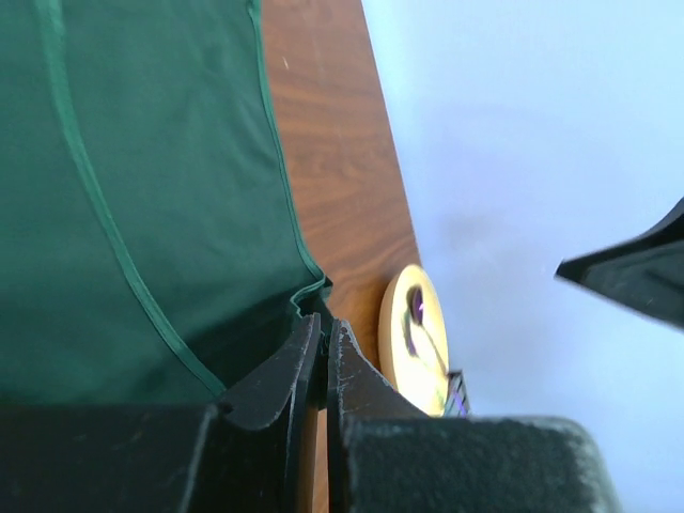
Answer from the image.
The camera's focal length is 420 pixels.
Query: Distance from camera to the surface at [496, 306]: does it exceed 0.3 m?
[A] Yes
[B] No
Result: A
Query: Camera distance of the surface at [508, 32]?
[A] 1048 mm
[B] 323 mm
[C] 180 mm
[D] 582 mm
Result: D
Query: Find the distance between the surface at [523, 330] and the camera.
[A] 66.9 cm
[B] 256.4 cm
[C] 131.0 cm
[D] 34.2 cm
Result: A
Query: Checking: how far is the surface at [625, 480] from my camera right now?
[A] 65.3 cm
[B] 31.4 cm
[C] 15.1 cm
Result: A
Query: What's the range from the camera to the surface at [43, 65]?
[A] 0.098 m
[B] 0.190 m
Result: B
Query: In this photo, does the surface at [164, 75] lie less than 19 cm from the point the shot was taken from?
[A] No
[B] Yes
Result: A
